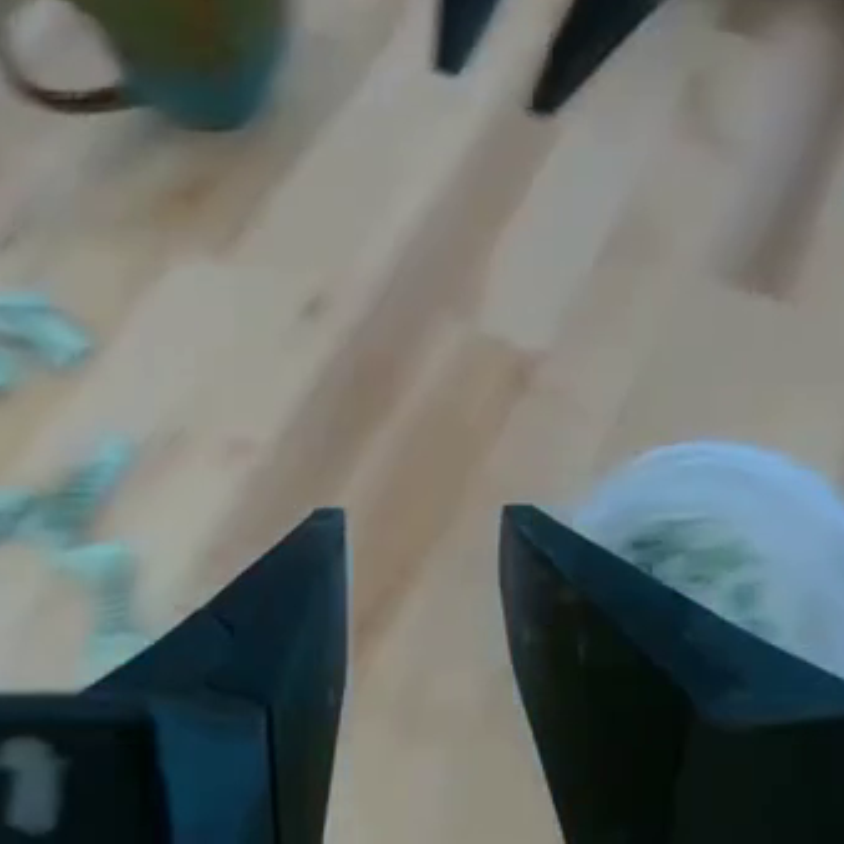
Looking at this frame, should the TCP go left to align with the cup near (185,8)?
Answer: Yes
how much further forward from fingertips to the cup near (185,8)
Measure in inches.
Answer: That'd be 10.8 in.
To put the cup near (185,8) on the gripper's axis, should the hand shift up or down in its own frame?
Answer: It's up.
